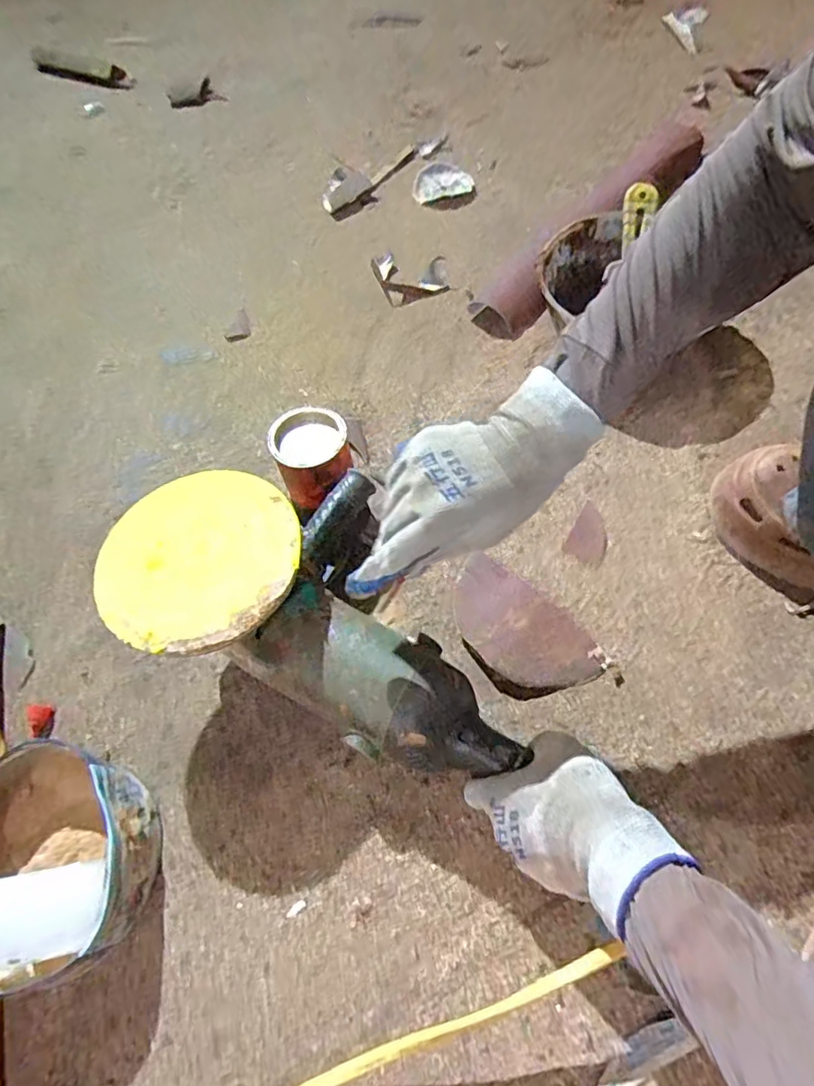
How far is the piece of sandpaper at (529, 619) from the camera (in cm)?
51.2
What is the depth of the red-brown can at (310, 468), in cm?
58.4
